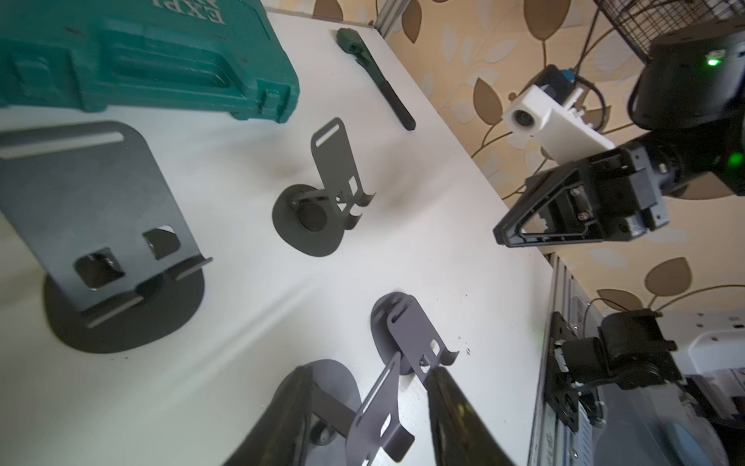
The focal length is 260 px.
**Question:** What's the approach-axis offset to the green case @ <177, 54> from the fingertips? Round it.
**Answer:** ~22 cm

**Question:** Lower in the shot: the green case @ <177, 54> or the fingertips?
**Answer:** The fingertips

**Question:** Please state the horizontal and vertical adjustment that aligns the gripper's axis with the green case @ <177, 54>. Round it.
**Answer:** Left 18 cm, then up 12 cm

